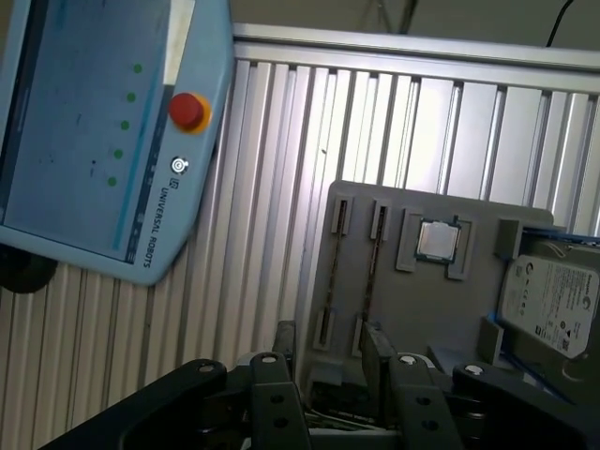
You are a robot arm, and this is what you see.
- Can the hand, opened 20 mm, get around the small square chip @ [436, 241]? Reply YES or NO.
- NO
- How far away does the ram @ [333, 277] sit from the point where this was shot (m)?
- around 0.352 m
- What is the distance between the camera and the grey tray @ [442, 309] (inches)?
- around 13.6 in
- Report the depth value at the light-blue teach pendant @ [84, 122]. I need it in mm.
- around 356 mm
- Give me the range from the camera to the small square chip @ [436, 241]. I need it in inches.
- around 13.2 in
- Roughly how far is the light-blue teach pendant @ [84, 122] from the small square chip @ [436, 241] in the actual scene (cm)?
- around 35.2 cm
